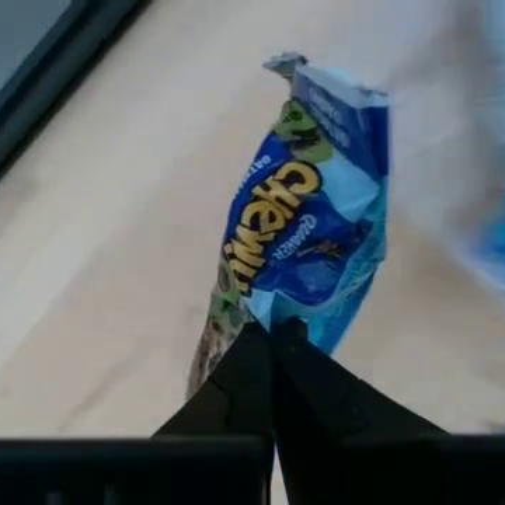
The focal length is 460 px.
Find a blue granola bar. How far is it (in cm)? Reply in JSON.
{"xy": [307, 226], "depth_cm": 10.1}
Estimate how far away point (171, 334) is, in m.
0.238
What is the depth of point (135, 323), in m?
0.240
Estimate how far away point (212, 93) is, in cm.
21.9
